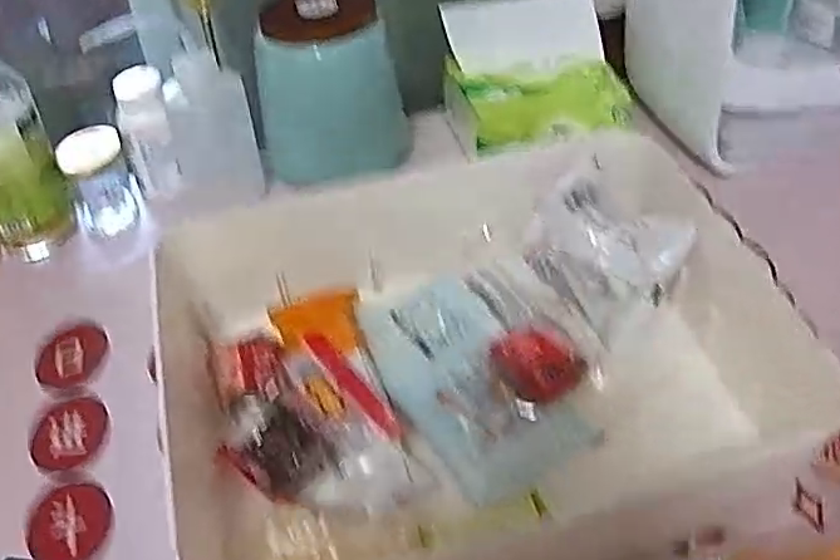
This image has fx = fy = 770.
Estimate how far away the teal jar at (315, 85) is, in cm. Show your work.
Actual span ≈ 10.1 cm
Opposite edges: (259, 97), (395, 70)
Span in the image = √((395 − 259)² + (97 − 70)²) = 139 px
Distance = focal length × actual span / span in the image = 770 × 10.1 / 139 = 55.9 cm
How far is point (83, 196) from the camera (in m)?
0.57
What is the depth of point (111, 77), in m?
0.59
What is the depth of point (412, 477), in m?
0.40
